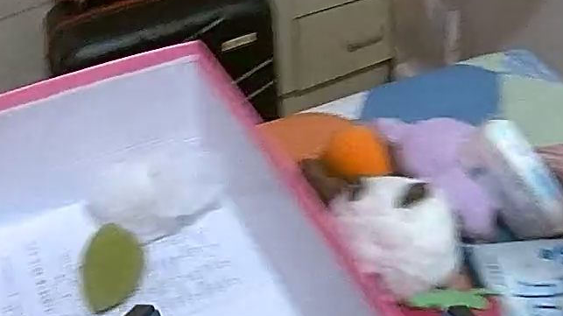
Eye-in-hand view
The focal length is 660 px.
Judging by the image, how wide do you think the green sponge seen at (114, 259) is, in centimetres? Use a full sentence. -> Width-wise, the green sponge seen at (114, 259) comes in at 4.0 centimetres.
Which object lies further away from the lens, the black suitcase or the green sponge seen at (114, 259)? Use a full sentence. -> Comparing the green sponge seen at (114, 259) and the black suitcase, the more distant object is the black suitcase.
